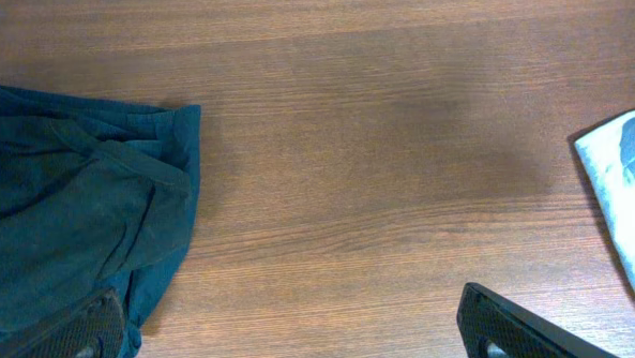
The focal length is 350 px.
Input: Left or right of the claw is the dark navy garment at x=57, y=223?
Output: left
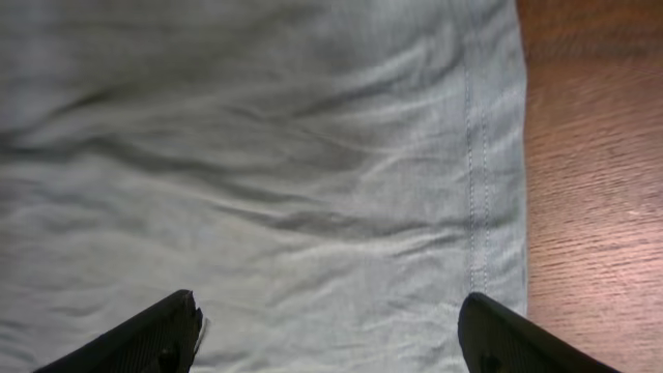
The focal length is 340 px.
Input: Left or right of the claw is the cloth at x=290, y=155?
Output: left
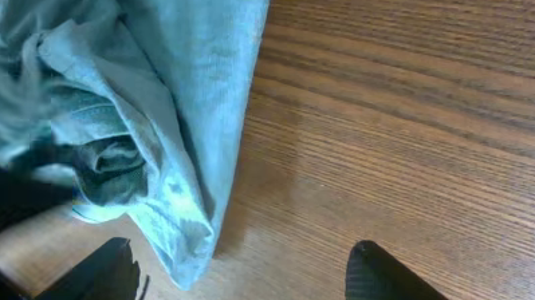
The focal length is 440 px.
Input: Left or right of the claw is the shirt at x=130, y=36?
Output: left
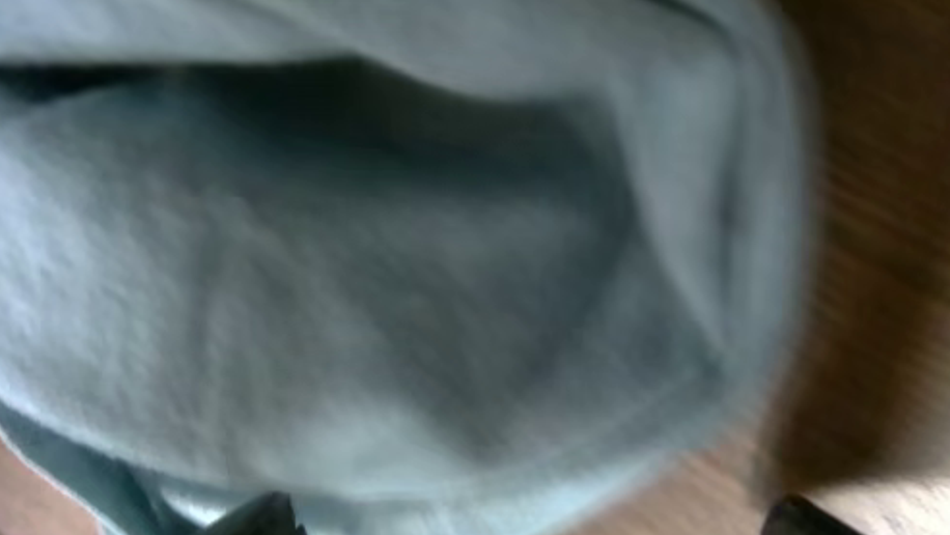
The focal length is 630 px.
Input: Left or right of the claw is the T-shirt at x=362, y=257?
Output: left
